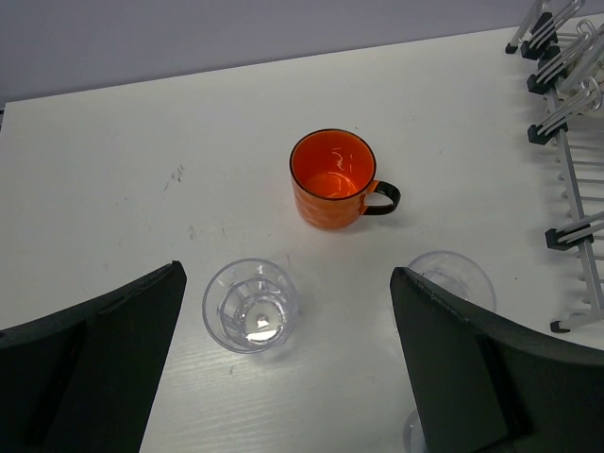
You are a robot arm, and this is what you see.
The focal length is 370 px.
1. How far from the camera would you say the dish rack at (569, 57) is (m)?
around 0.40 meters
2. Before grasping the dish rack, does the gripper need to go left? (yes/no)
no
3. Determine whether the orange mug is within 0.18 meters of the end-effector fingertips. (yes/no)
no
